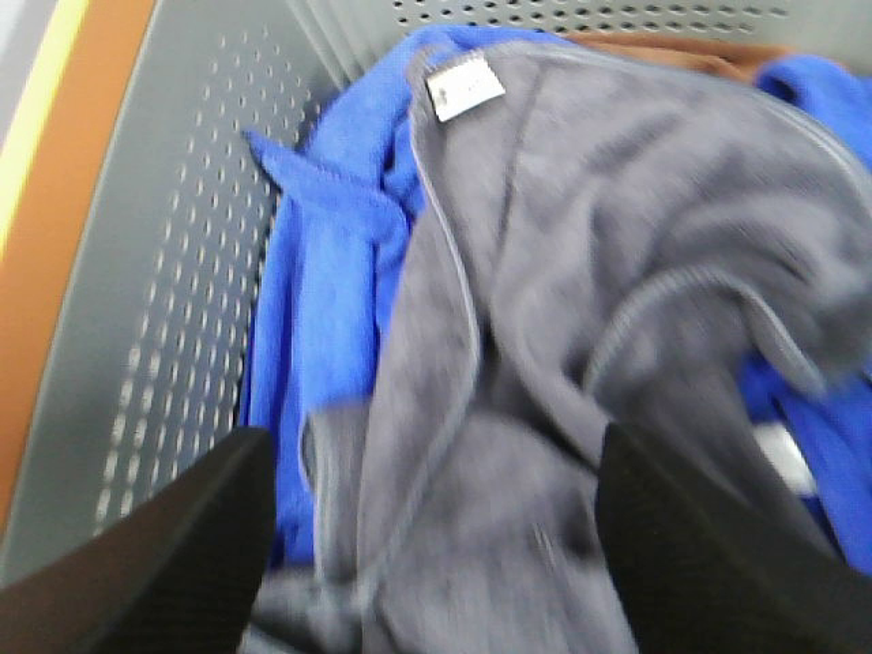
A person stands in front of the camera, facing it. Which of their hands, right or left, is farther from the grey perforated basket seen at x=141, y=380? Left
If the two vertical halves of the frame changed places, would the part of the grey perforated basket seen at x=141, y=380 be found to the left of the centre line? No
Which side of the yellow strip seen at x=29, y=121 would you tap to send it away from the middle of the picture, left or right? Right
